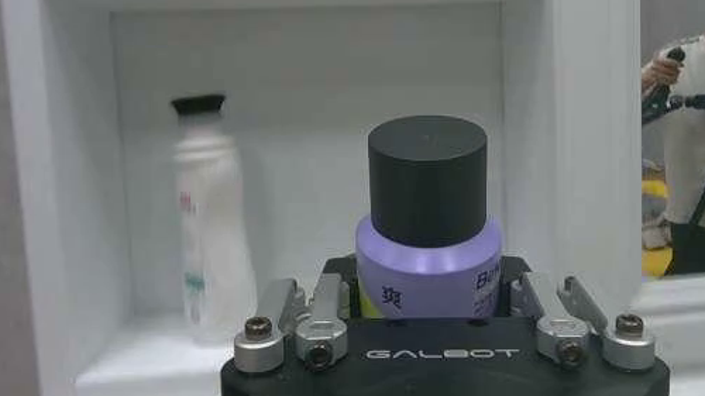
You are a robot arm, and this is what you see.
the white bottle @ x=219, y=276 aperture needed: 3 cm
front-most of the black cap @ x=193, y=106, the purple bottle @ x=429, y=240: The purple bottle
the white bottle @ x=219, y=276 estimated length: 14 cm
